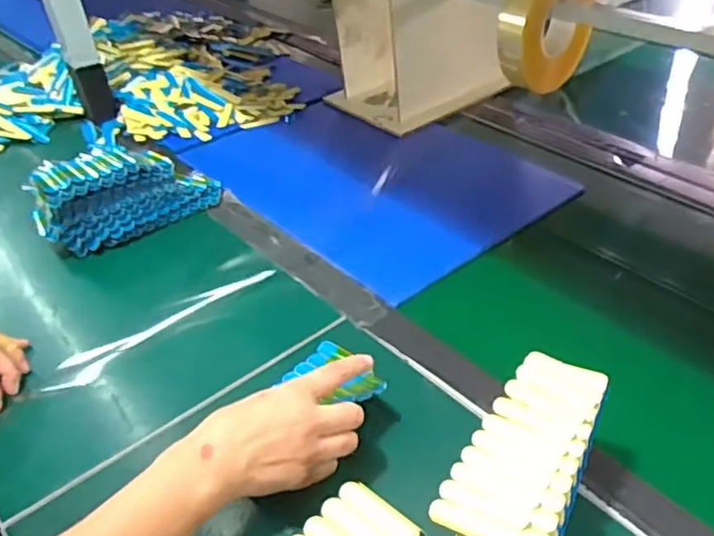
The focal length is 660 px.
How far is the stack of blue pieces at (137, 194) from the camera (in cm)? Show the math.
Endpoints: (41, 236), (209, 178)
Physical size ≈ 22.0 cm
Apparent size = √((209 − 41)² + (236 − 178)²) = 178 px
Depth = focal length × physical size / apparent size = 660 × 22.0 / 178 = 81.6 cm
